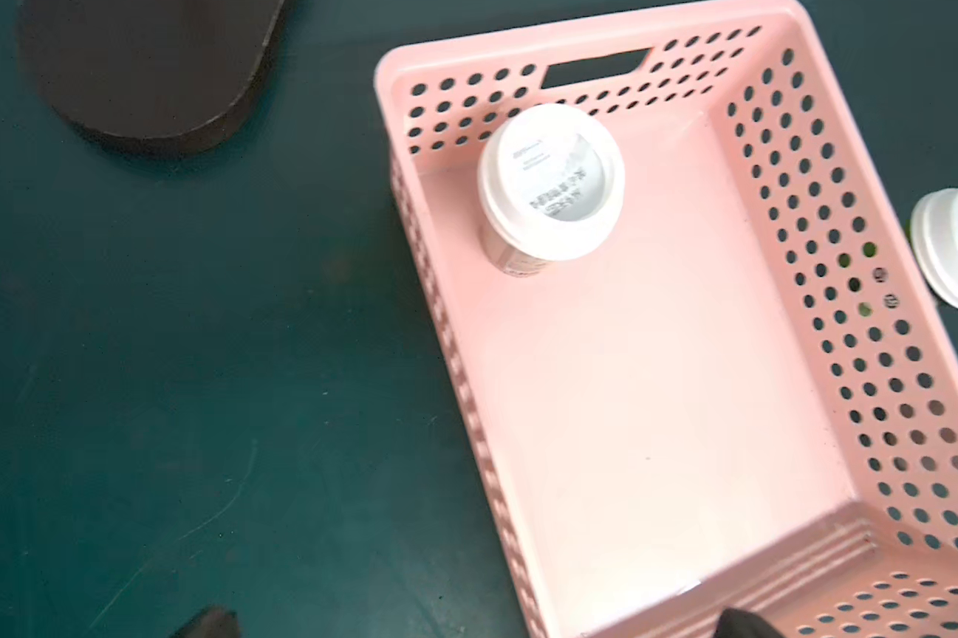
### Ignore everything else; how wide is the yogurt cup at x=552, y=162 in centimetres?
6.9 cm

